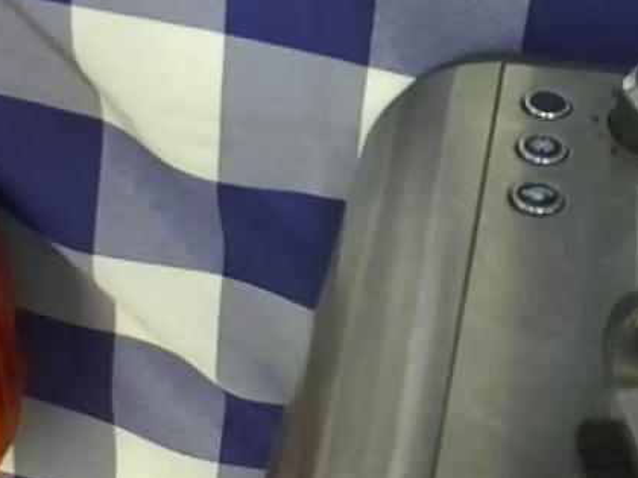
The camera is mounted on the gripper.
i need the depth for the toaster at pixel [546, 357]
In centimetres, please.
20.4 centimetres
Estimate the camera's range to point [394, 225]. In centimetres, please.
25.1 centimetres
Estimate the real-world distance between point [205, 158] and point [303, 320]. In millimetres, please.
64 millimetres
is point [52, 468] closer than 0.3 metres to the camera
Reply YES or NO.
NO
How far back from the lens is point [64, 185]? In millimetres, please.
361 millimetres
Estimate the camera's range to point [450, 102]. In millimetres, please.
276 millimetres
